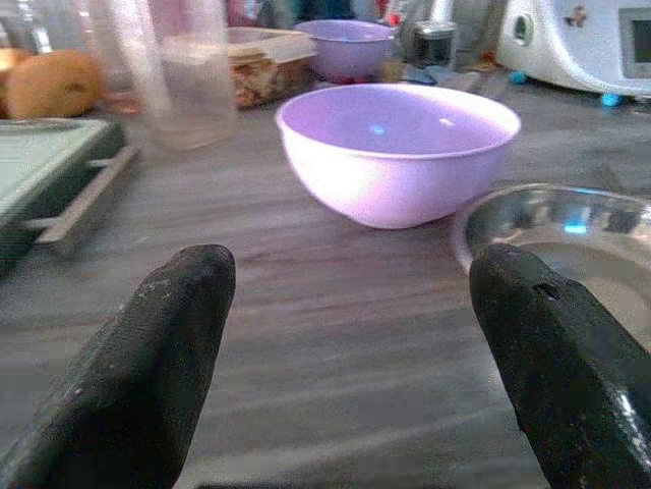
Please identify which of the spot at pixel column 251, row 400 and the spot at pixel column 64, row 75 is nearest the camera.
A: the spot at pixel column 64, row 75
B: the spot at pixel column 251, row 400
Answer: B
Please identify which of the spot at pixel column 603, row 333 and the spot at pixel column 640, row 166 is nearest the camera.
A: the spot at pixel column 603, row 333
B: the spot at pixel column 640, row 166
Answer: A
Please identify which of the spot at pixel column 209, row 71 and the spot at pixel column 542, row 358 is nearest the camera.
A: the spot at pixel column 542, row 358
B: the spot at pixel column 209, row 71
Answer: A
How far is the spot at pixel column 542, row 358 to the spot at pixel column 603, row 333? Roughly is fine.
Answer: 1 cm
Can you measure the spot at pixel column 2, row 372 to the spot at pixel column 251, row 400?
A: 10 cm
B: 7 cm
C: 4 cm
D: 3 cm
Answer: A
what is distance of the spot at pixel column 2, row 372 to the camera
A: 8 cm
B: 16 cm
C: 4 cm
Answer: B
Using depth, how far is the spot at pixel column 209, row 71 from the spot at pixel column 640, row 166?
A: 55 cm
B: 84 cm
C: 23 cm
D: 36 cm
Answer: D
